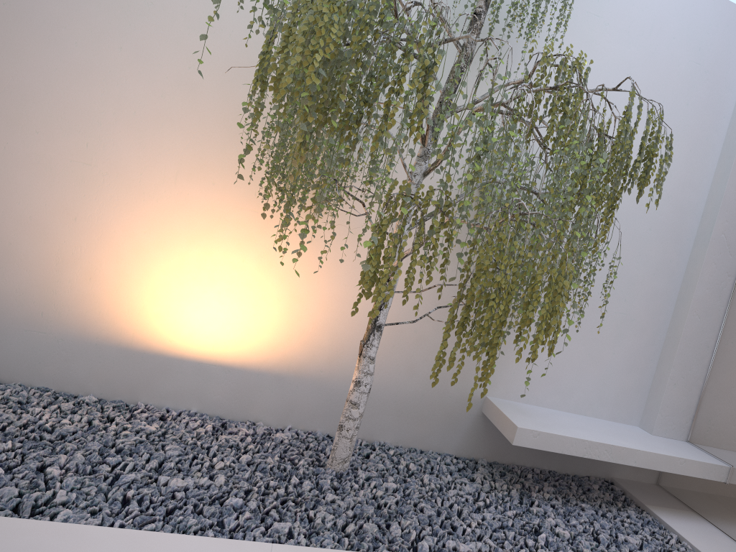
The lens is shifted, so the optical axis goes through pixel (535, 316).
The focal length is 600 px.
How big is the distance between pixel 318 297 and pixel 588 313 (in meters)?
1.71

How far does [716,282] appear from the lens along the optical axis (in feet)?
13.6

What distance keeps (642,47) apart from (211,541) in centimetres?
359

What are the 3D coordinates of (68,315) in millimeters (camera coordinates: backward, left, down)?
(-3084, 2397, -9)

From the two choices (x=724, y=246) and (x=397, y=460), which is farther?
(x=724, y=246)

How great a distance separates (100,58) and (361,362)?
2.00m

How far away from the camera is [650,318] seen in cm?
422

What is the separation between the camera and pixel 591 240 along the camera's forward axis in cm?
253

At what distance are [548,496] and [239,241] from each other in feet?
7.44

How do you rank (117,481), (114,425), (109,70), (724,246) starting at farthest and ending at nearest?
(724,246)
(109,70)
(114,425)
(117,481)

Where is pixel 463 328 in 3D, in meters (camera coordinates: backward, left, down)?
(-2.37, 0.29, 0.05)

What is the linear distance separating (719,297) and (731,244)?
1.22ft

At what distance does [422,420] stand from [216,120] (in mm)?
2049

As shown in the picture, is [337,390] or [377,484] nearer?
[377,484]

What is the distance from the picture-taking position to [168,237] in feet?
10.5

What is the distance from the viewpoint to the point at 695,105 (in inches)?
162

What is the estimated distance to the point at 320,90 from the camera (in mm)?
2180

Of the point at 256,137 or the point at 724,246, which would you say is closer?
the point at 256,137

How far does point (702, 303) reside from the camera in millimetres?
4120

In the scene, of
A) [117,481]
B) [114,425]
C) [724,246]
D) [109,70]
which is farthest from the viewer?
[724,246]

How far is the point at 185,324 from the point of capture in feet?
10.7

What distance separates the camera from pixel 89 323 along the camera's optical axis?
123 inches

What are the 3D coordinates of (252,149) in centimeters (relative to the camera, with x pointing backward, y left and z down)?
(-296, 141, -82)
